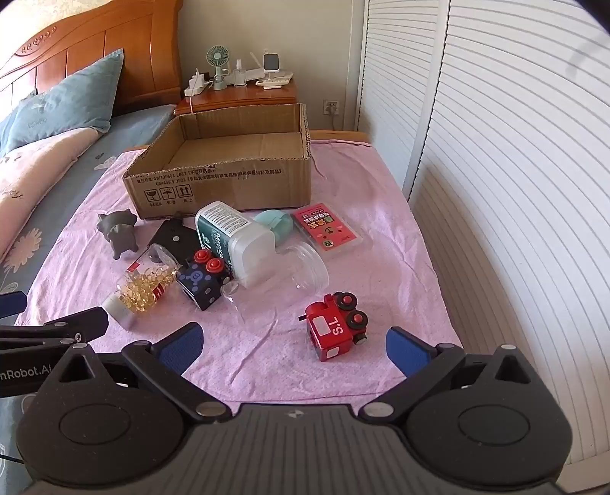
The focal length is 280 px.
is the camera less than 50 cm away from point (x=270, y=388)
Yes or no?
yes
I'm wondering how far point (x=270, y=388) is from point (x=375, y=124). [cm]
114.4 cm
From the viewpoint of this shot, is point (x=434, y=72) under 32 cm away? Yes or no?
no
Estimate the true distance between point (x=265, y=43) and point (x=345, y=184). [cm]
111.3 cm
